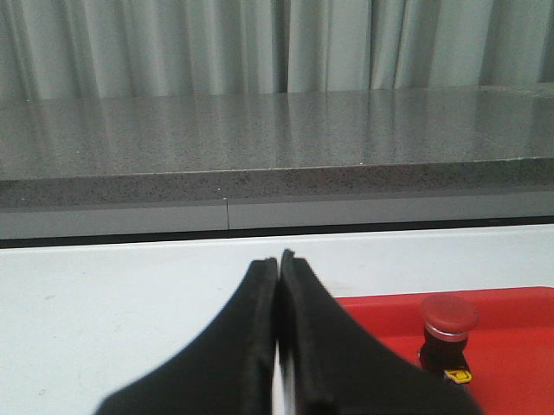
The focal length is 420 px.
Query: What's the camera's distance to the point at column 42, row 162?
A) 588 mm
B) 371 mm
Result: A
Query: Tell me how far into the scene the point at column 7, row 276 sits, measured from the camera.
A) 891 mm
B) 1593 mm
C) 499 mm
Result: C
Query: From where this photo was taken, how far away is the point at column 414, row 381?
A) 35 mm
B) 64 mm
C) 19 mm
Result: B
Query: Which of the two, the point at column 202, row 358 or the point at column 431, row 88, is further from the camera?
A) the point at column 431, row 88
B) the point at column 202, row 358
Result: A
